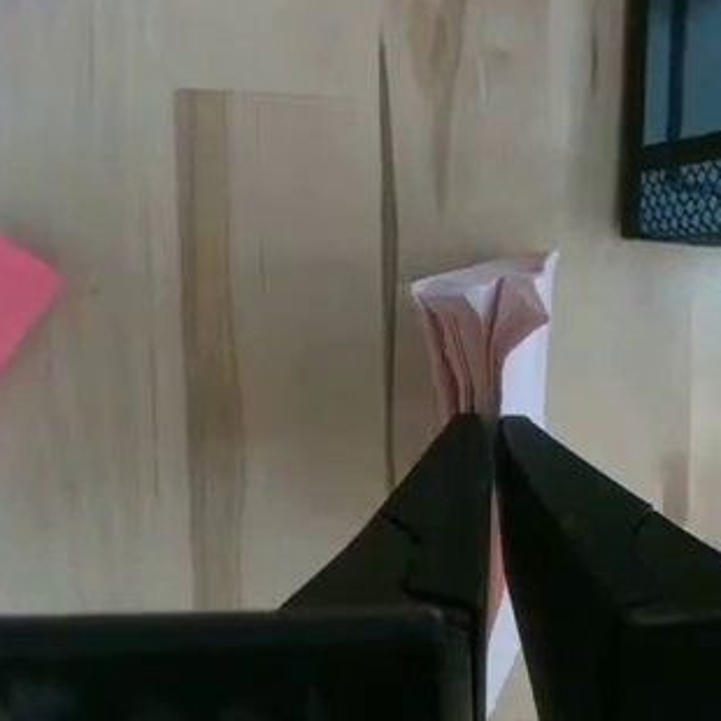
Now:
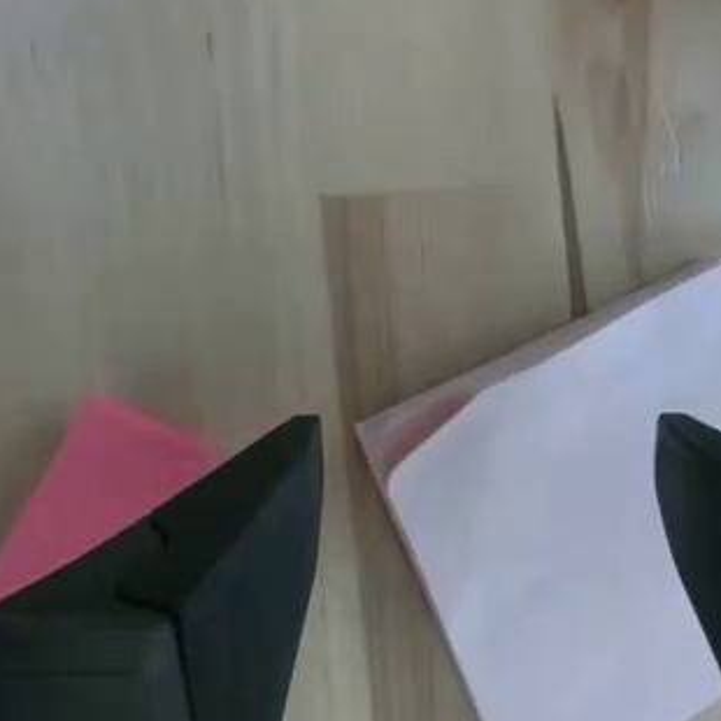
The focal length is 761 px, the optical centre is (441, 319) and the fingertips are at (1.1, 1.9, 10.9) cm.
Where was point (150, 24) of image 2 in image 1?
out of view
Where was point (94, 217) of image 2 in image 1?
out of view
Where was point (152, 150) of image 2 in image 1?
[31, 38]
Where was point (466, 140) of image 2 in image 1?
[301, 57]
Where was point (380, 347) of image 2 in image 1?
[217, 220]
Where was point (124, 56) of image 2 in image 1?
out of view
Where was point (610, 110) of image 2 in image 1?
[428, 44]
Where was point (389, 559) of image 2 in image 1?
[213, 393]
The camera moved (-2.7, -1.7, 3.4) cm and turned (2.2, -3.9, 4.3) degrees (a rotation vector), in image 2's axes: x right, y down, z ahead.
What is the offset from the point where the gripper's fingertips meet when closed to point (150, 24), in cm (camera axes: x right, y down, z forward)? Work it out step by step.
Match in image 1: out of view, so can't triangulate
Depth by eye ≈ 11.6 cm
Right of the camera = (x - centre x) × depth / focal length = (150 - 441) × 11.6 / 761 = -4.4 cm
Down from the camera = (y - centre y) × depth / focal length = (24 - 319) × 11.6 / 761 = -4.5 cm
Offset = (right, down, depth) - fingertips = (-4.4, -4.5, 11.6) - (1.1, 1.9, 10.9) = (-5.5, -6.4, 0.7) cm
If I closed now, would that point be between the fingertips? no
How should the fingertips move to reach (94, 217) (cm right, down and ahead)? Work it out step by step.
Match in image 1: out of view, so can't triangulate
Depth by eye ≈ 11.3 cm
Right of the camera = (x - centre x) × depth / focal length = (94 - 441) × 11.3 / 761 = -5.2 cm
Down from the camera = (y - centre y) × depth / focal length = (217 - 319) × 11.3 / 761 = -1.5 cm
Offset = (right, down, depth) - fingertips = (-5.2, -1.5, 11.3) - (1.1, 1.9, 10.9) = (-6.3, -3.4, 0.4) cm
If I closed now, would that point be between the fingertips? no
